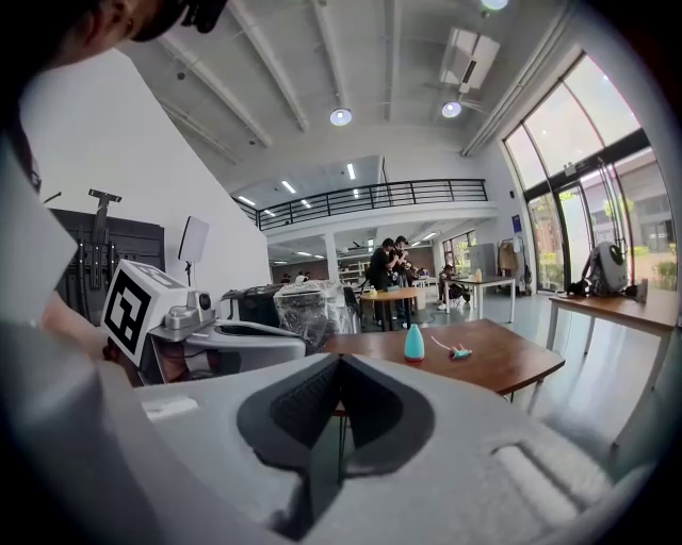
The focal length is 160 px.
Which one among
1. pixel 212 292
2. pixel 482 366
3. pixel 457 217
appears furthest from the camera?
pixel 457 217

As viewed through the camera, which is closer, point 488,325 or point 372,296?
point 488,325

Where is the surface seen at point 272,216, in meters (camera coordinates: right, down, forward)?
(-2.274, -1.783, 4.785)

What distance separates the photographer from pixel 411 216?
4.02 metres

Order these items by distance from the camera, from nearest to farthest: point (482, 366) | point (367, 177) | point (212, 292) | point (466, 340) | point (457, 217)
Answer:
1. point (482, 366)
2. point (466, 340)
3. point (212, 292)
4. point (457, 217)
5. point (367, 177)

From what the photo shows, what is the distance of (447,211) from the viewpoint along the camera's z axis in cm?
388.3

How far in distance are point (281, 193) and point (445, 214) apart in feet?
19.48

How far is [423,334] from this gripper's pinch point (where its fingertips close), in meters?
0.87

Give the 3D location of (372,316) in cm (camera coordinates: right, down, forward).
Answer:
(62.7, 95.9, 335.6)

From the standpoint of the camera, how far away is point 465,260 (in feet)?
17.58

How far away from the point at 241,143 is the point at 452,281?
22.909 feet

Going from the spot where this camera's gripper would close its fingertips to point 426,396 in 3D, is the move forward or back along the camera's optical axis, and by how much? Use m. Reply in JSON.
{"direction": "back", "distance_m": 0.053}

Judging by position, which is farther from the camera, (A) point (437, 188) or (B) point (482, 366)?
(A) point (437, 188)

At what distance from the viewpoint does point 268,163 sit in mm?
4600

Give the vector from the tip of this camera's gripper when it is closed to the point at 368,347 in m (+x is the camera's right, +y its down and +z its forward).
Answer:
(0.130, 0.319, 0.639)

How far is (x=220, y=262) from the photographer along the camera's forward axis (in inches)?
64.55

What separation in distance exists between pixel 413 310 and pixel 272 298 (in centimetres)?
321.2

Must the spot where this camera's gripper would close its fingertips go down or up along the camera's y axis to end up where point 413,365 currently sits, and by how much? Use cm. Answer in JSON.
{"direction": "down", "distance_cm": 31.0}

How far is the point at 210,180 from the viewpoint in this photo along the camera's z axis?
154.4 cm

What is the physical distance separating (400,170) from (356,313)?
4.56 meters

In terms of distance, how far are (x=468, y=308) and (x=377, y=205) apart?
3.56 meters

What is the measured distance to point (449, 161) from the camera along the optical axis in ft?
13.07

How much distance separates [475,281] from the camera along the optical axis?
6.778ft

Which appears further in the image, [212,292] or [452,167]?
[452,167]

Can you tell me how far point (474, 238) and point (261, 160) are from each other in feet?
26.67

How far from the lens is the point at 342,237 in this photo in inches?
192.84

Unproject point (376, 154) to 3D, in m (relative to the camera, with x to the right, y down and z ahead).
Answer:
(1.046, -3.663, 4.330)
